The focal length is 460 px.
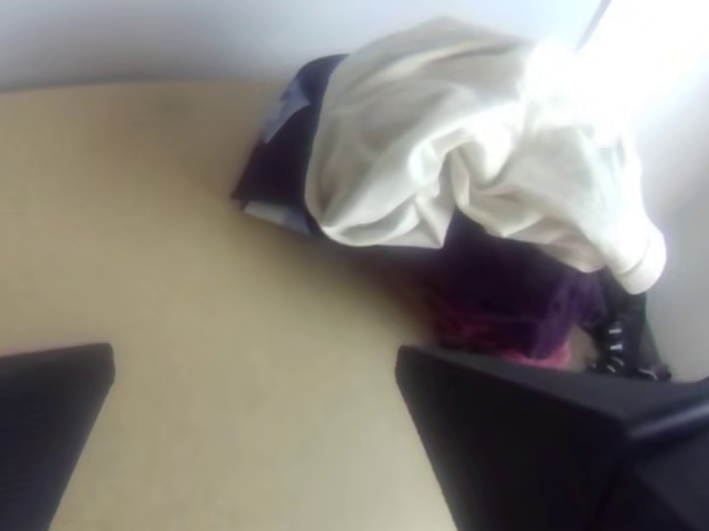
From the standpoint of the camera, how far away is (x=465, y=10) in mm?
546

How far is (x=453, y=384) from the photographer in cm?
8.8

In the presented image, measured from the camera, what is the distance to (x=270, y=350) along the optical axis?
0.31 m

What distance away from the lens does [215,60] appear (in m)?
0.54

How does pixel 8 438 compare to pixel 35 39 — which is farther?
pixel 35 39

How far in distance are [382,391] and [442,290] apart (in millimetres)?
83

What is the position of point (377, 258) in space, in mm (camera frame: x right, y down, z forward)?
(19, -6, 375)

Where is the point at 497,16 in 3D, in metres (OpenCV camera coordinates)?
(0.220, -0.344, 0.564)

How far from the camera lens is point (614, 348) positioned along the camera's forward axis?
4.727 feet

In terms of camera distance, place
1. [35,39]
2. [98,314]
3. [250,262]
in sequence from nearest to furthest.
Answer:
[98,314] < [250,262] < [35,39]

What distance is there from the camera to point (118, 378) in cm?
27.0

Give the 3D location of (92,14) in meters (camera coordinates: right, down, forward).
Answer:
(-0.297, -0.302, 0.417)

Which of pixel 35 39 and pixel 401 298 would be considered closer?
pixel 401 298

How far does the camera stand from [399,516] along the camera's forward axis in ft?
0.92

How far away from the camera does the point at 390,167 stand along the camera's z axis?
0.22 meters

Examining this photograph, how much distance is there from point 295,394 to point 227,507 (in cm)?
9.0

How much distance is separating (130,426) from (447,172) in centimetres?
24.9

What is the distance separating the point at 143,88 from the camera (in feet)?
1.31

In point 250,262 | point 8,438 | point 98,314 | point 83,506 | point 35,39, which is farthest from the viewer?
point 35,39

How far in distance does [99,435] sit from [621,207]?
1.146 ft

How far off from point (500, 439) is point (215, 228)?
311 mm

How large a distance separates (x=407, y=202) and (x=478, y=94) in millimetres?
69

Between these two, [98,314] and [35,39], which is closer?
[98,314]
